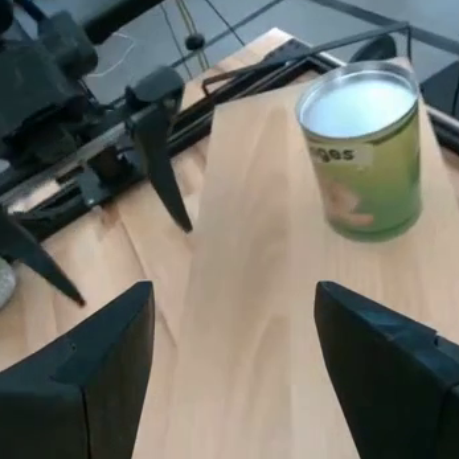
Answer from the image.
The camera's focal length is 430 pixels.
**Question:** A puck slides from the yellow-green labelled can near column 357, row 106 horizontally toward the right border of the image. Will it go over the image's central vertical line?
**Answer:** no

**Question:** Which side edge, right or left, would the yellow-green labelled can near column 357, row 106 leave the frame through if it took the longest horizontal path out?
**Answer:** left

